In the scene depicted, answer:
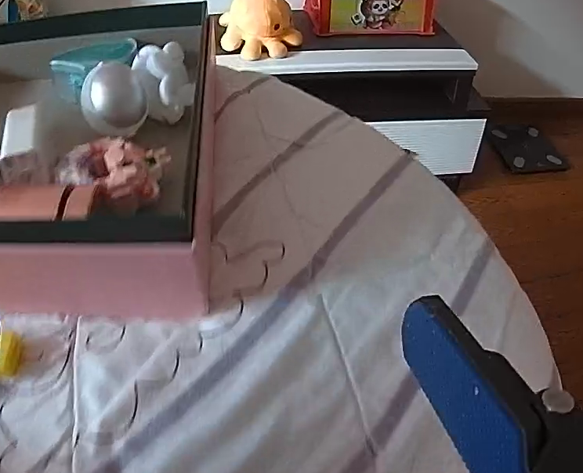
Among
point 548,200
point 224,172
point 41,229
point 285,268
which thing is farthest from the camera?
point 548,200

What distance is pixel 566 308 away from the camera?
1.05 metres

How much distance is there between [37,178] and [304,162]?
0.14 meters

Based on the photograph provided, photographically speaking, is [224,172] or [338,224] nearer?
[338,224]

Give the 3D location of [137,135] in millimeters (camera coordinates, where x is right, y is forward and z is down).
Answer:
(-94, 281, -62)

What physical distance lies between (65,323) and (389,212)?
16.3 cm

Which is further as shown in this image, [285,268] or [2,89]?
[2,89]

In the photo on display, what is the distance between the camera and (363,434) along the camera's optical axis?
165 millimetres

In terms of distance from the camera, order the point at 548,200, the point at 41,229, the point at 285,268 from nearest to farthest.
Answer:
the point at 41,229
the point at 285,268
the point at 548,200

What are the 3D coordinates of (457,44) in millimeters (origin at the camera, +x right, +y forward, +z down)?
(442, 1116, -466)

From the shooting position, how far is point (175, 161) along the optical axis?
264 millimetres

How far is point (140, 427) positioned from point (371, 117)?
3.326 ft

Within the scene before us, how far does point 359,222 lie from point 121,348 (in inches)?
4.97

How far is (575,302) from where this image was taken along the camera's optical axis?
3.492ft

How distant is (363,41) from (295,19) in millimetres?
208

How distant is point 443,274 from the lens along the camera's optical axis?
0.22m

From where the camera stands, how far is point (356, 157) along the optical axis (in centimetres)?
27.5

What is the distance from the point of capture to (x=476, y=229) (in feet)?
0.79

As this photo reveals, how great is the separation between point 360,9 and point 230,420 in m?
1.11

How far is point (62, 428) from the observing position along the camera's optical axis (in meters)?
0.16

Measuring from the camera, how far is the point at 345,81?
112.7 cm

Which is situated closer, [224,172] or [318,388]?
[318,388]

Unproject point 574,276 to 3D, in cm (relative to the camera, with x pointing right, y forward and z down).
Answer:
(75.4, 111.9, 13.0)
